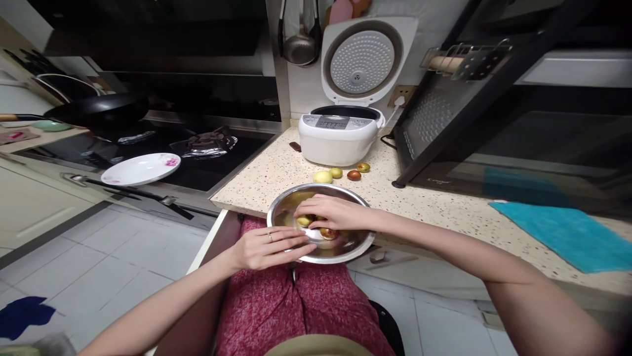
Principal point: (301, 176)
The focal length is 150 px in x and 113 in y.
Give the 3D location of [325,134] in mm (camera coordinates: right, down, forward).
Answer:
(57, -134, 374)

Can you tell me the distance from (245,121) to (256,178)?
0.596m

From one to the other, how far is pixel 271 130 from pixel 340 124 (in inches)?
22.59

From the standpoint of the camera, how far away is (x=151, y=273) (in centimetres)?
97.4

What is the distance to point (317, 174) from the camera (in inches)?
15.98

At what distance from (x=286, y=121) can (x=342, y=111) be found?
28.5cm

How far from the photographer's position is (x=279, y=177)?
46.1 cm

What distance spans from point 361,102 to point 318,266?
27.36 inches

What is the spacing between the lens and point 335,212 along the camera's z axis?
256 millimetres

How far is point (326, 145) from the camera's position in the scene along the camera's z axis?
0.410 metres

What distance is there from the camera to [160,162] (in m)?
0.520

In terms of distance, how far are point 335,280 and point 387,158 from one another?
0.513 meters

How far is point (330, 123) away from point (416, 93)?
0.392 meters

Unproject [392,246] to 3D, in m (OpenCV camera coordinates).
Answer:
(0.186, 0.192, 0.322)

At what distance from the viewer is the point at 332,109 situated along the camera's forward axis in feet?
1.613

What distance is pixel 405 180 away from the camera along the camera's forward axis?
1.341 ft

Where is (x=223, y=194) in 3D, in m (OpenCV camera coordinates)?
(-0.209, 0.060, 0.413)

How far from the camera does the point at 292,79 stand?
0.610 meters
